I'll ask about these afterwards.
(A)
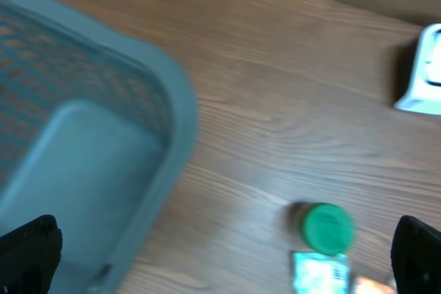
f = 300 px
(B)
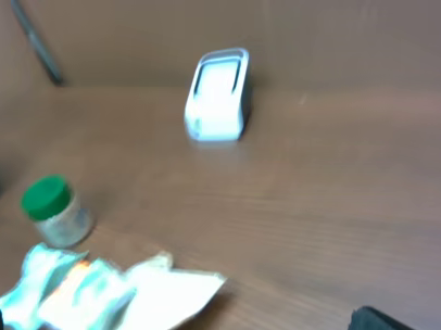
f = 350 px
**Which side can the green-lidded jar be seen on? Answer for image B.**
left

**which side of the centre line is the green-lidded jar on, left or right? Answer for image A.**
right

